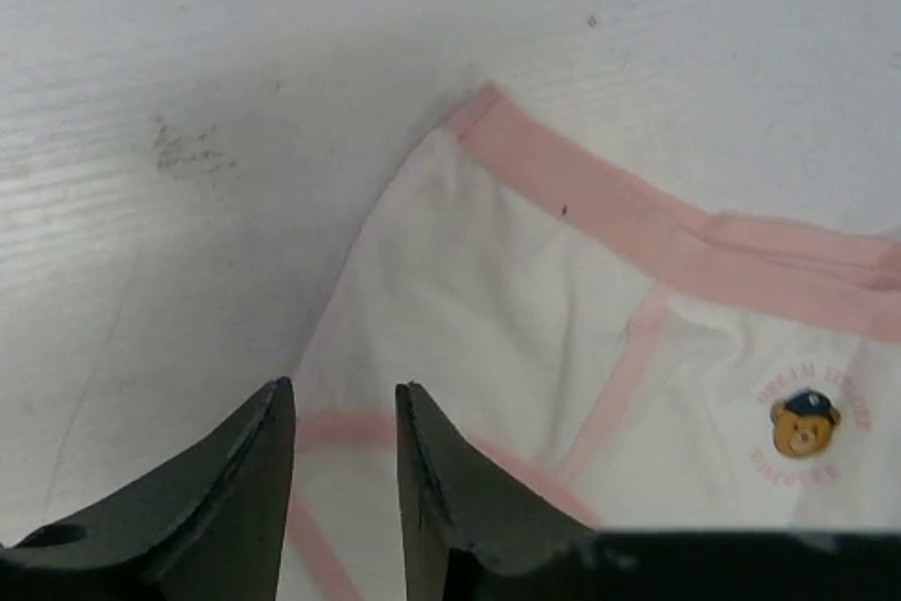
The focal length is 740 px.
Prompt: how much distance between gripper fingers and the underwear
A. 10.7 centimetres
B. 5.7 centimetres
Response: A

